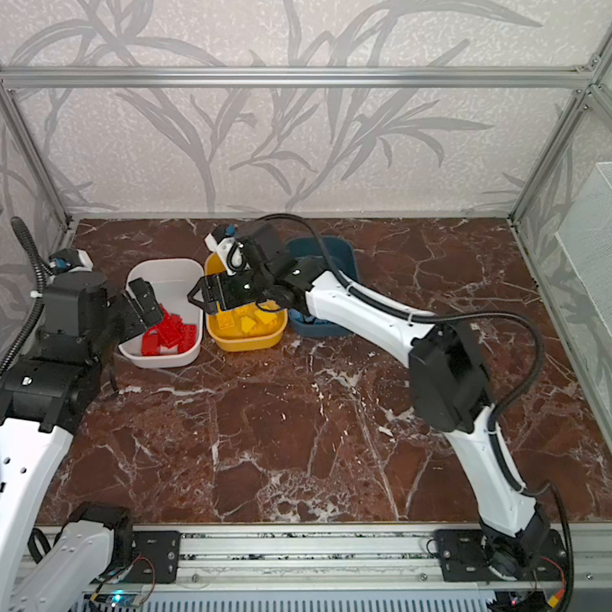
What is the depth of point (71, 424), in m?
0.481
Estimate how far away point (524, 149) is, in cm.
112.6
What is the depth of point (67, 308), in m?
0.503
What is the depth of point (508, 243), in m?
1.182
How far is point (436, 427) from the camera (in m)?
0.591
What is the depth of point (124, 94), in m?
1.010
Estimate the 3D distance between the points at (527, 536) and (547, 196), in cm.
80.8
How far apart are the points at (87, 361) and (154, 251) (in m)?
0.666
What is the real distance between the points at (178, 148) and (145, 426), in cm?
61.3
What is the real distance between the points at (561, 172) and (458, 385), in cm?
77.6
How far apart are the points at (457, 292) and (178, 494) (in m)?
0.721
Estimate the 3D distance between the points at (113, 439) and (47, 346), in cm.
43.4
